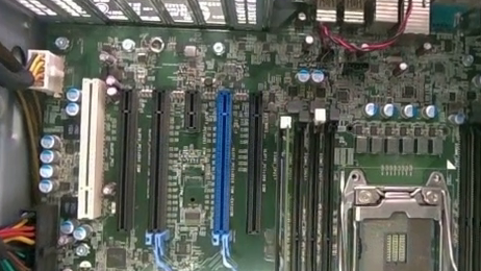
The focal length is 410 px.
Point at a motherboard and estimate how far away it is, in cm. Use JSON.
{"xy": [228, 166], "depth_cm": 26.5}
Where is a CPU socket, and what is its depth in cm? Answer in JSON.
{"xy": [397, 264], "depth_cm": 27.4}
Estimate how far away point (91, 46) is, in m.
0.266
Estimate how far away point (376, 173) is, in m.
0.277
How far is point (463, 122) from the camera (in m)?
0.278
